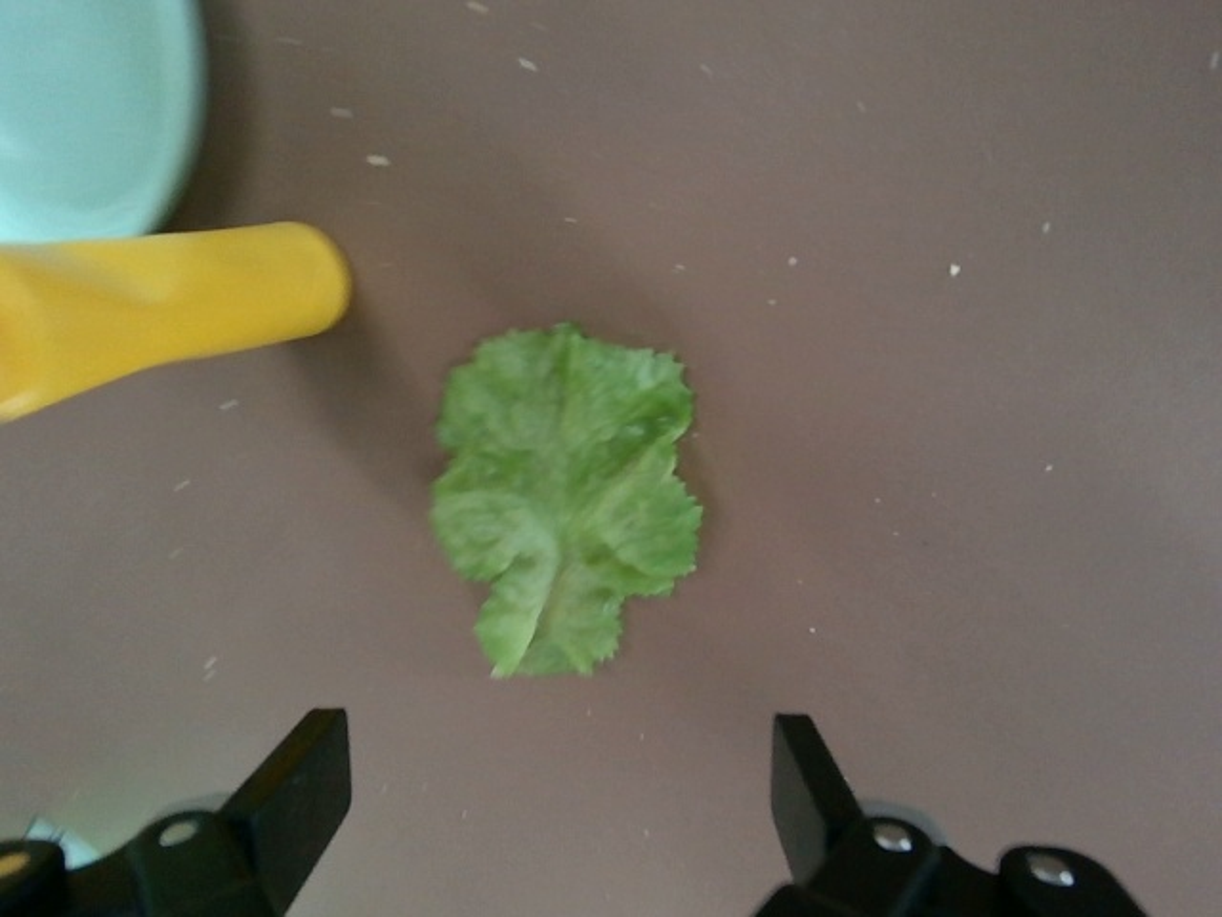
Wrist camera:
> The lettuce leaf at (566, 497) or the yellow bottle at (165, 316), farther from camera?
A: the yellow bottle
B: the lettuce leaf
B: the lettuce leaf
> How long is the lettuce leaf at (566, 497) physically?
A: 15.3 centimetres
B: 27.9 centimetres
A: 15.3 centimetres
> Could you tell me how far apart the yellow bottle at (165, 316) and the lettuce leaf at (566, 497) really are?
A: 15.3 centimetres
B: 8.0 centimetres
A: 15.3 centimetres
